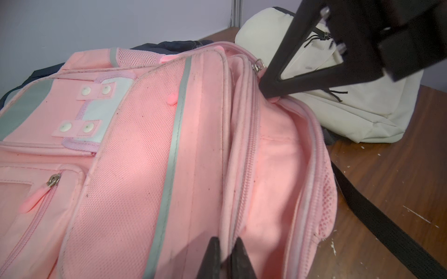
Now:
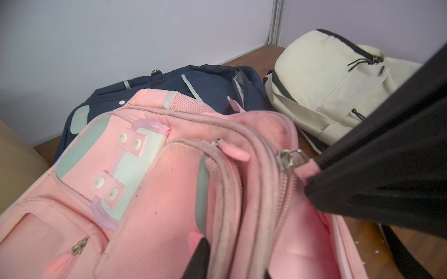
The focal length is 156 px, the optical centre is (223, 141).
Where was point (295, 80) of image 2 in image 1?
[255, 54]
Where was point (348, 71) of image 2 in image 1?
[304, 47]
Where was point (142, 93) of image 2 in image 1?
[77, 56]
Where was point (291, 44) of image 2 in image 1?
[249, 19]
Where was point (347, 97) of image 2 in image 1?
[303, 68]
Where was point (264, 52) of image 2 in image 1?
[227, 34]
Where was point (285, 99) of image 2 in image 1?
hidden
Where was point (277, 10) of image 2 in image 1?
out of view
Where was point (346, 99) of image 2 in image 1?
[302, 70]
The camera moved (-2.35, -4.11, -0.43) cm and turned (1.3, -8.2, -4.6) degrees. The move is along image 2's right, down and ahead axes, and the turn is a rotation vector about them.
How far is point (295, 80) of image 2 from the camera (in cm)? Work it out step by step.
In image 1: (255, 54)
Lens distortion: small, but non-square pixels can throw off triangulation
Estimated depth ≈ 33.8 cm
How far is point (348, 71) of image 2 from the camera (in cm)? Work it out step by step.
In image 1: (304, 47)
Lens distortion: small, but non-square pixels can throw off triangulation
Estimated depth ≈ 33.6 cm
